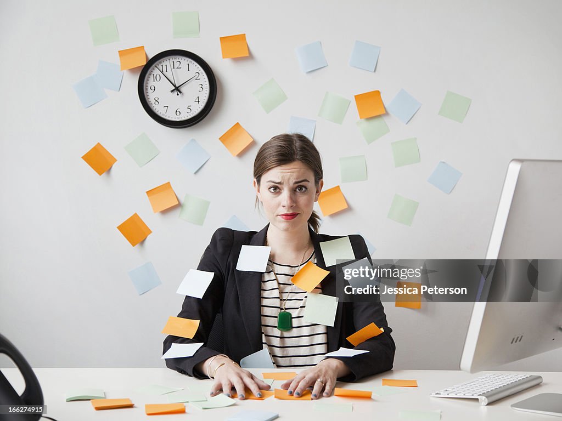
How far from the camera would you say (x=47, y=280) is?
6.91 feet

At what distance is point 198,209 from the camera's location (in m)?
2.07

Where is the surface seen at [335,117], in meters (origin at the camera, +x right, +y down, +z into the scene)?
(0.22, -0.37, 2.02)

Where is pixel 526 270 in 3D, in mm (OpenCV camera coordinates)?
(390, 96, 816)

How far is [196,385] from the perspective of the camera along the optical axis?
118 centimetres

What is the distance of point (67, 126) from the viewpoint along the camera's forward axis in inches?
81.9

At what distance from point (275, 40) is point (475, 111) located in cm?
83

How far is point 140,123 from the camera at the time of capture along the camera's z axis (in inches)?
81.4

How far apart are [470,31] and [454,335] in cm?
119

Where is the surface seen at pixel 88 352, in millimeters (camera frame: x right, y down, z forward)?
(-795, 585, 2113)

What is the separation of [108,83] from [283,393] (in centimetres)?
150

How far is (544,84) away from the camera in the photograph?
196cm

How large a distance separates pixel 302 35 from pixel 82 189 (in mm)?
1081

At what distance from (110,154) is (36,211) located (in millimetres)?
385

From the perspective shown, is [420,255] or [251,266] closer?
[251,266]

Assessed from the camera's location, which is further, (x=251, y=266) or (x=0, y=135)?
(x=0, y=135)

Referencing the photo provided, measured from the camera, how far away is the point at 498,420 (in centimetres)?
93

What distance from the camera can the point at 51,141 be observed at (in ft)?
6.83

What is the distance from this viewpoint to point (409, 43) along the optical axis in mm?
1992

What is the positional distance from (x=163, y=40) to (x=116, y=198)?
0.66 m

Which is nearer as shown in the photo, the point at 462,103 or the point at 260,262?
the point at 260,262
